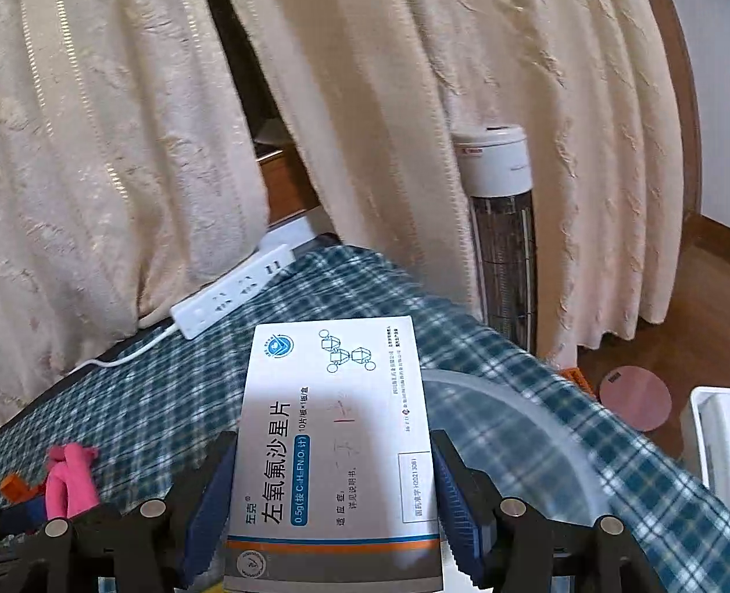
Seen from the camera, the point at column 443, row 189 lies at a depth of 0.466 meters.
The point at column 347, row 279 has a depth from the camera of 0.431 meters.
Ranking the point at column 135, row 468 and the point at column 529, row 539 by depth, the farther comes out as the point at column 135, row 468.
The distance separating the point at column 49, row 446 and the point at column 443, row 189 is roughly 0.645 meters.
By my estimate, the point at column 84, row 491 is 0.138 meters from the camera.
The straight-line distance between the point at column 286, row 377 and the point at column 347, row 279 is 0.314 meters.
Between the point at column 135, row 468 and the point at column 84, row 491, the distance is 0.124 meters.
Between the point at column 286, row 377 and the point at column 49, row 446, the more distant from the lens is the point at column 49, row 446.
